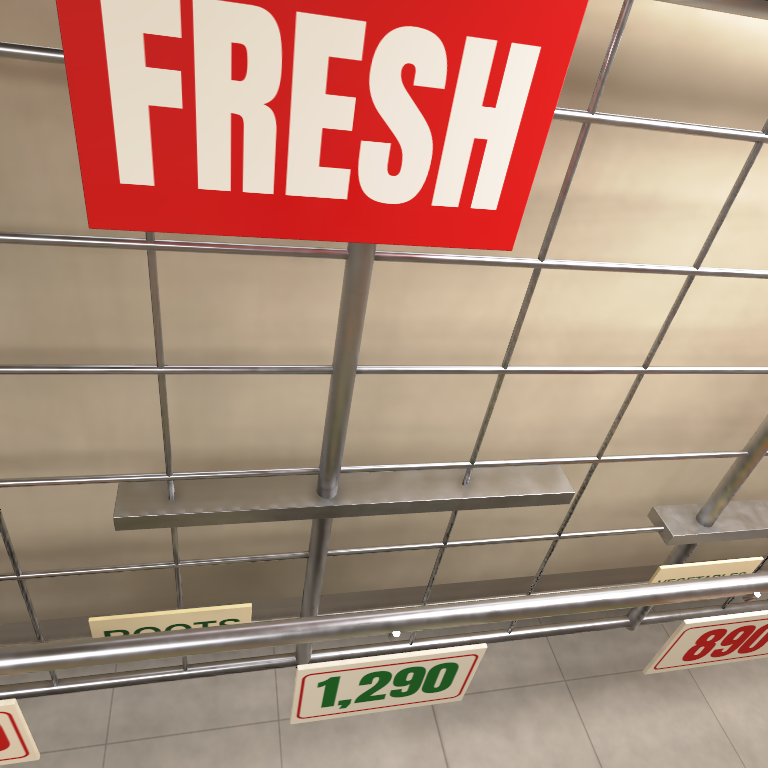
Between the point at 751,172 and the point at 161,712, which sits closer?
the point at 751,172

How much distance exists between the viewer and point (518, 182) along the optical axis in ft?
2.71

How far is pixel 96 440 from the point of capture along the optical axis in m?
1.36

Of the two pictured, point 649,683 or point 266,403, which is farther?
point 649,683

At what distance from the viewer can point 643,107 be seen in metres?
1.13

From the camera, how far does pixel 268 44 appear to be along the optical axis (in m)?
0.67

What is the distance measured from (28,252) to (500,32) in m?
0.85

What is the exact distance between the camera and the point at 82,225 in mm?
1062

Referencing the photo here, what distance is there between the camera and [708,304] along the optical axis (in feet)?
4.81

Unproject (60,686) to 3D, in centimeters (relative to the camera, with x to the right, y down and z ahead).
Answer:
(-78.6, 73.5, 151.0)

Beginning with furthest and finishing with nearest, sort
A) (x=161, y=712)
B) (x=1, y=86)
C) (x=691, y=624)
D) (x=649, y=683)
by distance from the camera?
(x=649, y=683) → (x=161, y=712) → (x=691, y=624) → (x=1, y=86)

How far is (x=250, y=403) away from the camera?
1.38 metres

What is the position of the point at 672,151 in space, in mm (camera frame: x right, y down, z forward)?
(555, -447, 1195)

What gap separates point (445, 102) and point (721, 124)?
733 mm

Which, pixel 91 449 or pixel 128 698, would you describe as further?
pixel 128 698

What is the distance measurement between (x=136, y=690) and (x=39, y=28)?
233.9 cm

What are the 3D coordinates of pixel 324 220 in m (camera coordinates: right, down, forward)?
(-0.077, -0.212, 0.806)

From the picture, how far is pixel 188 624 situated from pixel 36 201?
0.83m

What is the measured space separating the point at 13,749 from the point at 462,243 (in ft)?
3.16

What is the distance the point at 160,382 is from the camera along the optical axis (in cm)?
101.2

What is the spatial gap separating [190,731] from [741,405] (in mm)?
2209

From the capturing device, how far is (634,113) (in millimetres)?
1132

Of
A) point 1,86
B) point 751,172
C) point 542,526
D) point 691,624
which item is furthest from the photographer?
point 542,526
